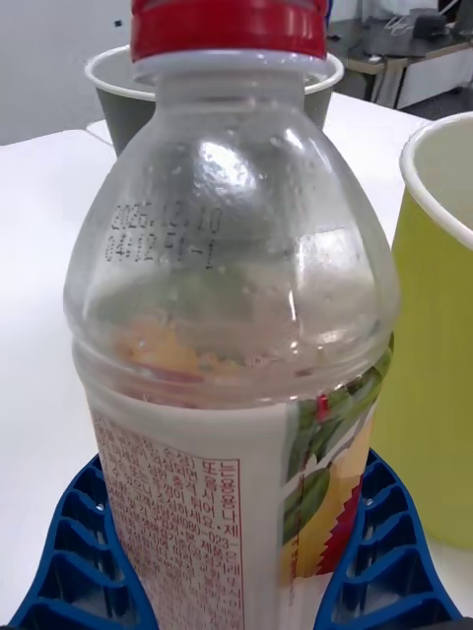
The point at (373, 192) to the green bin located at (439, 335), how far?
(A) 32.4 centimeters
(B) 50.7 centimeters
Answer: (B)
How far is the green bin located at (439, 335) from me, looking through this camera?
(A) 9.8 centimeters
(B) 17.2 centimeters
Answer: (B)
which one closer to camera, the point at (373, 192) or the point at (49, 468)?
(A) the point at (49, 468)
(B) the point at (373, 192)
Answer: (A)
